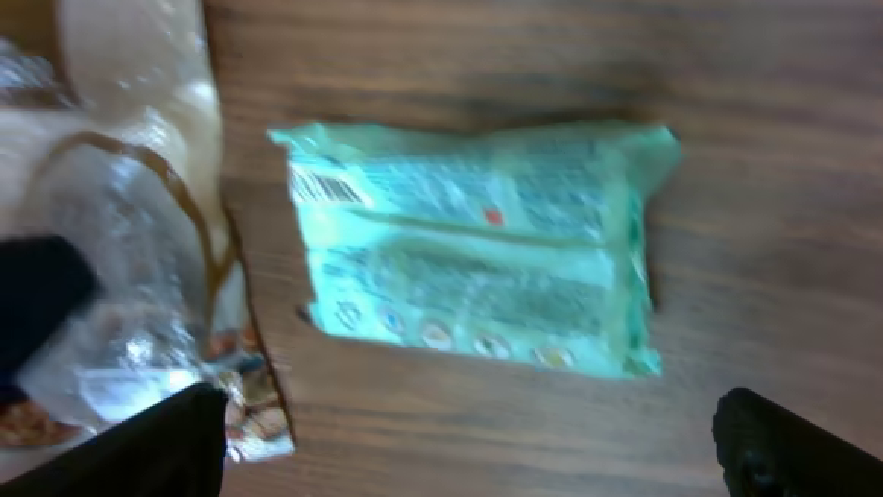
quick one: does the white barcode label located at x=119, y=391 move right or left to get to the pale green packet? right
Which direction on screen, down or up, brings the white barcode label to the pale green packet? up
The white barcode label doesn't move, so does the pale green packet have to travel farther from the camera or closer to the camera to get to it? farther
